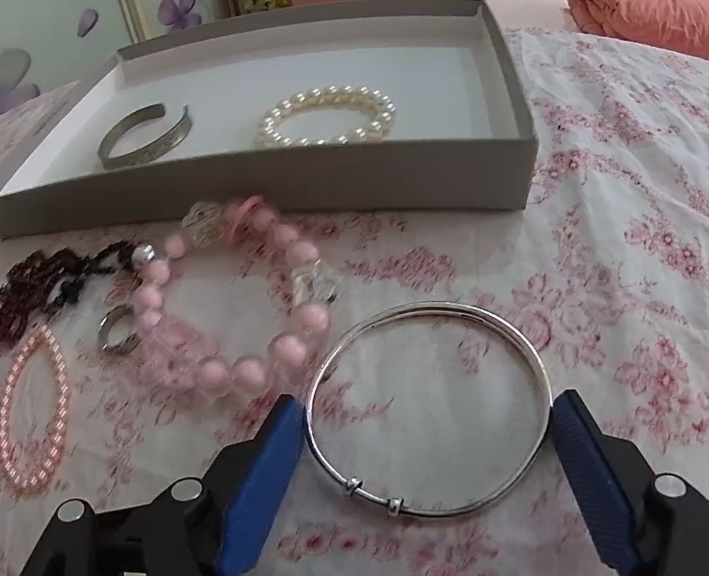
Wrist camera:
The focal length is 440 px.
- the surface at 457,520 distance from lens (inches): 4
- the surface at 610,347 distance from lens (inches): 5
- the surface at 396,442 distance from lens (inches): 5
- the surface at 217,274 distance from lens (inches): 6
- the surface at 446,462 distance from lens (inches): 4
